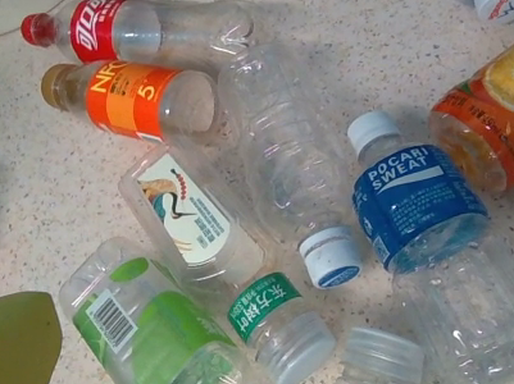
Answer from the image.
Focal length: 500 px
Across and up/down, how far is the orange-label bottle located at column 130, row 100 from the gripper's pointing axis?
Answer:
left: 12.0 cm, down: 6.4 cm
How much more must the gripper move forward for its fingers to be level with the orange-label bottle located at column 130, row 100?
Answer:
25.6 cm
